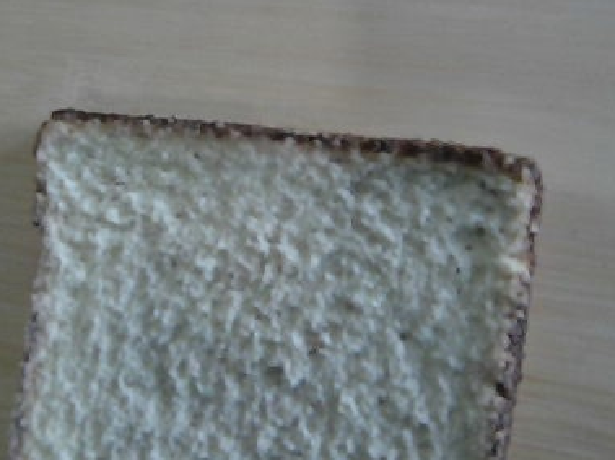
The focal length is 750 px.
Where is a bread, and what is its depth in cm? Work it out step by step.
Position in the image: (277, 325)
Opposite edges: (31, 324), (517, 366)
Size in the image = √((517 - 31)² + (366 - 324)²) = 488 px
Real size ≈ 10.8 cm
Distance = focal length × real size / size in the image = 750 × 10.8 / 488 = 16.6 cm
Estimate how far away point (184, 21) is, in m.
0.184
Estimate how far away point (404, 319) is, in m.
0.156
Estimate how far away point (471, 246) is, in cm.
15.5
